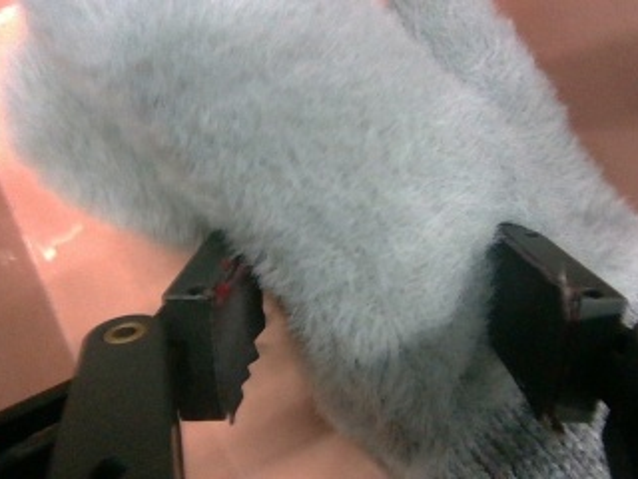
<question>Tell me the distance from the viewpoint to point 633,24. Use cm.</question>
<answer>11.1</answer>
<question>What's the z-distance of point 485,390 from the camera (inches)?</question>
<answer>3.6</answer>
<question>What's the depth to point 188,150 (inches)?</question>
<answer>3.6</answer>
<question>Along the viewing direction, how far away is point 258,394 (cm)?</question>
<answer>12.7</answer>
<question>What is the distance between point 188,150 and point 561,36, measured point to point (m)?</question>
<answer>0.118</answer>
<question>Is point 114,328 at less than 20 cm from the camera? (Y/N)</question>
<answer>Y</answer>
